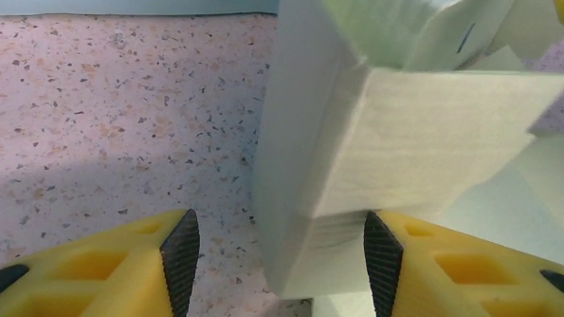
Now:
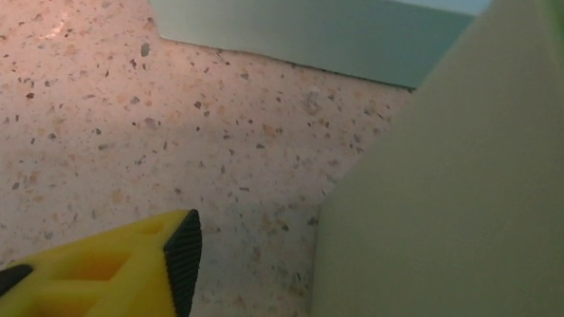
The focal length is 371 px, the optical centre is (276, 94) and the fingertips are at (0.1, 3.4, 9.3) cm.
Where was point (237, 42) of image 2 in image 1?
[39, 5]
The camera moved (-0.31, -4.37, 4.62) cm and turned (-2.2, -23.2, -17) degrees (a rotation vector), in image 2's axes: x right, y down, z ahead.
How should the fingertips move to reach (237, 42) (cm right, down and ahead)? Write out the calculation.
In image 1: (39, 5)
Lens distortion: small
With the camera's turn undone = (39, 5) rotated by (2.2, 23.2, 17) degrees = (243, -34)
Parallax in y = -34 - 42 = -76 px
Pixels from centre = -34 - 94 = -128 px
Depth = (focal length * move down - pixels from centre * move ahead) / parallax = (371 * (-4.37) - (-128) * 4.62) / (-76) = (-1621.27 - (-591.36)) / (-76) = -1029.91 / (-76) = 13.6 cm
Right of the camera = (x - centre x) * depth / focal length = (237 - 276) * 13.6 / 371 = -1.4 cm
Down from the camera = (y - centre y) * depth / focal length = (42 - 94) * 13.6 / 371 = -1.9 cm
From the fingertips = (right, down, depth) - fingertips = (-1.4, -1.9, 13.6) - (0.1, 3.4, 9.3) = (-1.5, -5.3, 4.3) cm
If I closed now, would that point be between the fingertips? no
